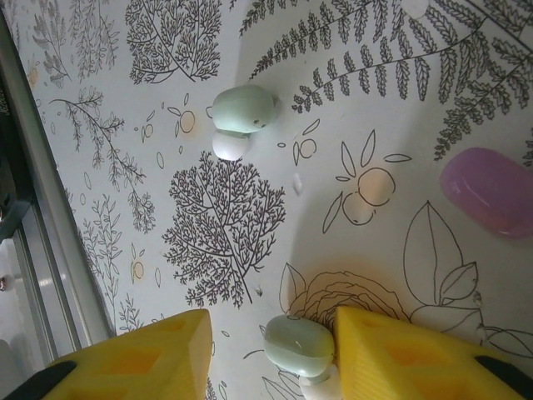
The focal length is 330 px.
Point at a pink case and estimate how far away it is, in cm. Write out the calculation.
Pixel: (491, 192)
Edges: (476, 221), (513, 161)
Span in pixels = √((513 − 476)² + (221 − 161)²) = 70 px
Actual span ≈ 1.4 cm
Distance = focal length × actual span ÷ span in pixels = 330 × 1.4 ÷ 70 = 6.6 cm
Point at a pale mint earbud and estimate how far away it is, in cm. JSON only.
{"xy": [296, 343], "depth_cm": 9.6}
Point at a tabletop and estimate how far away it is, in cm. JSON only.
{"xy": [233, 217], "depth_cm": 11.9}
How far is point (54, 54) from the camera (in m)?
0.206
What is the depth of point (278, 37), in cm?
10.9
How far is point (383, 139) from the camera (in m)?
0.089
